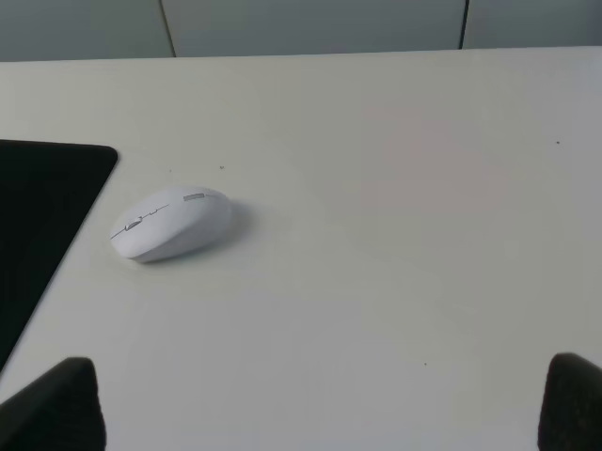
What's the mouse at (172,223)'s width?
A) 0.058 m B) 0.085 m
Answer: A
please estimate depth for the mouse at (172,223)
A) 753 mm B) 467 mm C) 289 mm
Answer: B
